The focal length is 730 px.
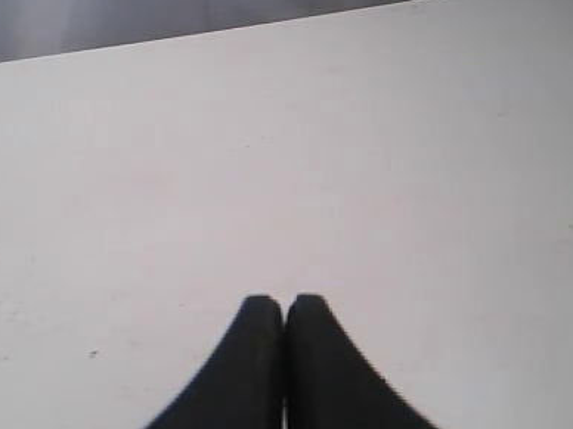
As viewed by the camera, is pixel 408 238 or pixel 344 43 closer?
pixel 408 238

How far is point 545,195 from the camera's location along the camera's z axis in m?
0.431

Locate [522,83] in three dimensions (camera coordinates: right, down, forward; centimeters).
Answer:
(17.3, -9.7, 53.9)

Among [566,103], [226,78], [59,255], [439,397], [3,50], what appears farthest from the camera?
[3,50]

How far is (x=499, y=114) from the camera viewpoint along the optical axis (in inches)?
19.97

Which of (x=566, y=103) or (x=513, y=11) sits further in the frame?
(x=513, y=11)

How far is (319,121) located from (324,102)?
2.7cm

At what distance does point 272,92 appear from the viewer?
57.4cm

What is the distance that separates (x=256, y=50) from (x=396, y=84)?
0.144m

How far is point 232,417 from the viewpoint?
0.080 meters

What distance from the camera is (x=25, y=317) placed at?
15.66 inches

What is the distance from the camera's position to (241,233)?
435 mm

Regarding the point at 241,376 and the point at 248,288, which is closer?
the point at 241,376

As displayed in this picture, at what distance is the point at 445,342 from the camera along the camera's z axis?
0.351 metres

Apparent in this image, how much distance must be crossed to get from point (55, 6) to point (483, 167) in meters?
0.554

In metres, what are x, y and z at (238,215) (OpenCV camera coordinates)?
(-0.030, 0.001, 0.448)

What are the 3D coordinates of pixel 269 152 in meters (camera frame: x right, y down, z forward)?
(-0.012, -0.043, 0.502)

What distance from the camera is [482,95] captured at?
1.745 feet

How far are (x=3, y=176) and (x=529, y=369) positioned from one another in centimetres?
37.4

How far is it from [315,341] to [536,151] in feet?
1.322

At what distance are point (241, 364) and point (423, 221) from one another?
13.49 inches

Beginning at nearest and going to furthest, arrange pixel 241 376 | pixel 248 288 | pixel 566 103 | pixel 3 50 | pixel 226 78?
pixel 241 376, pixel 248 288, pixel 566 103, pixel 226 78, pixel 3 50

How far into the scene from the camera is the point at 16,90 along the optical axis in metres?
0.630
